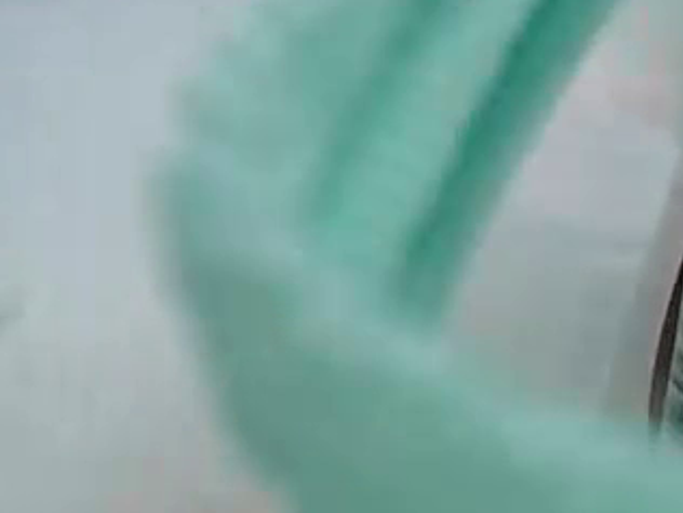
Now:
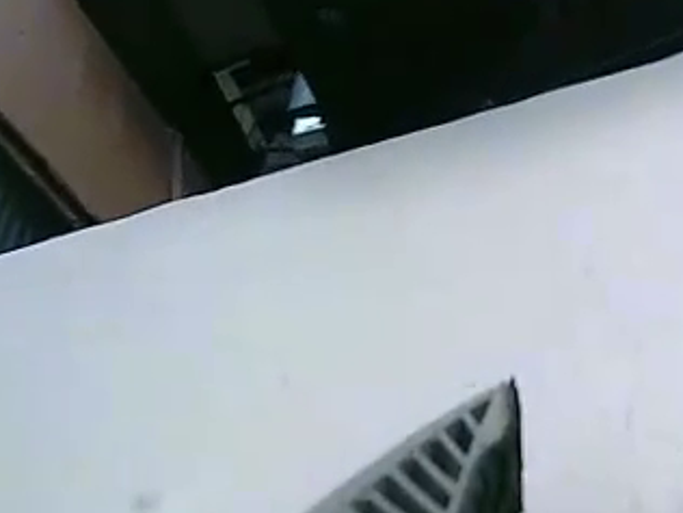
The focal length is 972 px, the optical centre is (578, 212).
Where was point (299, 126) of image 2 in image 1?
out of view
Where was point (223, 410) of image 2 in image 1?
[96, 215]
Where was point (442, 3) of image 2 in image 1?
out of view
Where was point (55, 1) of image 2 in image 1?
out of view
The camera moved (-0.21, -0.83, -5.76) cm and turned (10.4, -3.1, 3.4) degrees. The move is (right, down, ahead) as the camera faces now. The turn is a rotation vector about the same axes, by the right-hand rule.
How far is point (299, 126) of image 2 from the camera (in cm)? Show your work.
In image 1: out of view, so can't triangulate
Depth by eye ≈ 77.2 cm
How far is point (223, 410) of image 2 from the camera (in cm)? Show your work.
In image 1: (96, 215)
Lens distortion: small
With the camera's turn undone = (96, 215) rotated by (-10.4, 3.1, -3.4) degrees = (158, 418)
Parallax in x = 158 - 223 = -65 px
Pixels from centre = 158 - 578 = -420 px
Depth = (focal length * move right - pixels from centre * move ahead) / parallax = (972 * (-0.21) - (-420) * (-5.76)) / (-65) = (-204.12 - 2419.2) / (-65) = -2623.32 / (-65) = 40.4 cm
